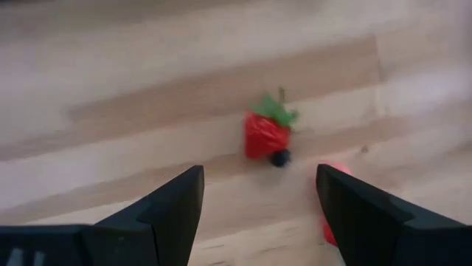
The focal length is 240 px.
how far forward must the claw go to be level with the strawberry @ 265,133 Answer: 4.2 cm
